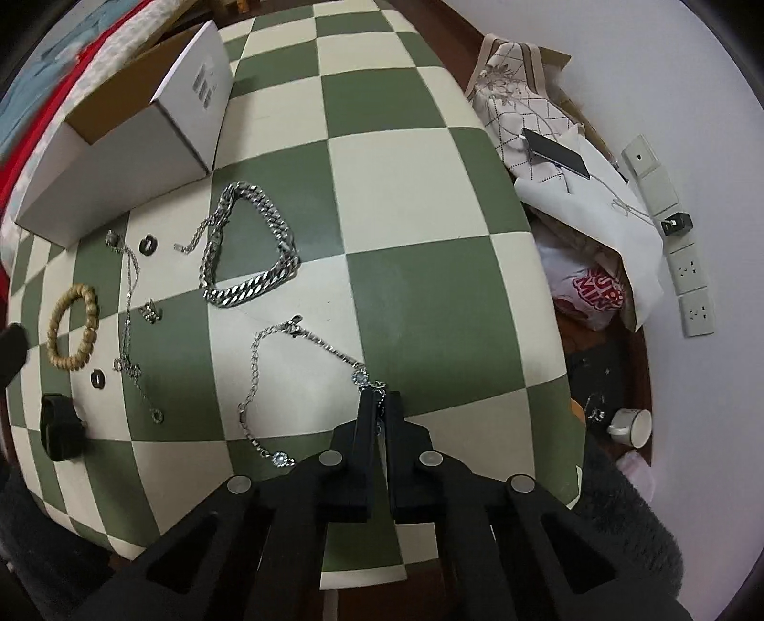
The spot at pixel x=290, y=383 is 0 inches above the table.
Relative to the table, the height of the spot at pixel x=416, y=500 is 2 inches.
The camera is 5 inches above the table.
